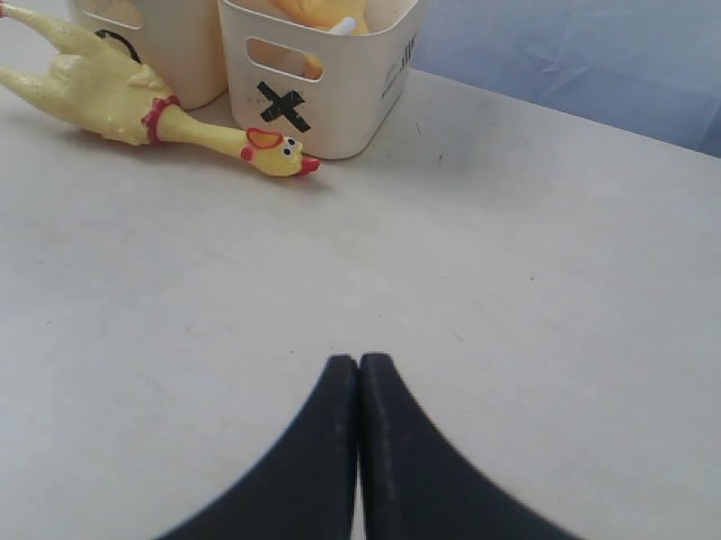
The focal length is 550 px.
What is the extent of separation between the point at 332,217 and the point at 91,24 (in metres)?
0.32

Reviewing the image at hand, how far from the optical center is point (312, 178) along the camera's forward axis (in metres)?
0.56

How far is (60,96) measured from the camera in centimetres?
53.2

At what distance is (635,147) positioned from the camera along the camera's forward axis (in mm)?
668

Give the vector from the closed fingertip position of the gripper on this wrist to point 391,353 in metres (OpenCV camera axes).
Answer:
(0.025, 0.050, 0.301)

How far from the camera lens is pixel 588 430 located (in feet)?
1.30

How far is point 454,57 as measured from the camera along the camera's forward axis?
854 millimetres

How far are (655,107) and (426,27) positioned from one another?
34.2 centimetres

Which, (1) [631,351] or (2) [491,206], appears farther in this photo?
(2) [491,206]

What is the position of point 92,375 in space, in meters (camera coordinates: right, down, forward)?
(-0.182, 0.088, 0.383)

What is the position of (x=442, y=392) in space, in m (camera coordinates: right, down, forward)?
(0.060, 0.106, 0.403)

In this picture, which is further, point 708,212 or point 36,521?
point 708,212

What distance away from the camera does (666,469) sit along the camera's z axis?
0.38 meters

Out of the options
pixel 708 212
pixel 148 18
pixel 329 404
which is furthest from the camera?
pixel 708 212

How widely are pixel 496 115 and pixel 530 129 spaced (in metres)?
0.05

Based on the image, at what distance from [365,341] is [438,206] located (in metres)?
0.18

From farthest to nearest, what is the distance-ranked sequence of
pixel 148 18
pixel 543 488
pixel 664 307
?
pixel 148 18
pixel 664 307
pixel 543 488

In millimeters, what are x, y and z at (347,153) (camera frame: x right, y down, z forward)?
(-12, -97, 582)

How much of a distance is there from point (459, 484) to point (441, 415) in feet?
1.10

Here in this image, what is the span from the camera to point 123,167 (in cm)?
54.2

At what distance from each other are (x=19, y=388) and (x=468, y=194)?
1.373 feet

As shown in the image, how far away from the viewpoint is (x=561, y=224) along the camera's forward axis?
0.55 m

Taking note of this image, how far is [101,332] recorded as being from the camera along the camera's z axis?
0.41 meters

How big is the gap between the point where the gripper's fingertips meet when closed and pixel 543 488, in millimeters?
297

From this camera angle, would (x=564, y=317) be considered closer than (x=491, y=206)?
Yes

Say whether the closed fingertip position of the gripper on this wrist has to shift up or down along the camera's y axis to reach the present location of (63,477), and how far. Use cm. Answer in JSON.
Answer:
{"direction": "down", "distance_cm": 10.6}

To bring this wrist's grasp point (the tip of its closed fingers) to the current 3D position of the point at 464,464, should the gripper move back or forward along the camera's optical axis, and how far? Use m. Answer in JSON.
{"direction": "back", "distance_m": 0.046}
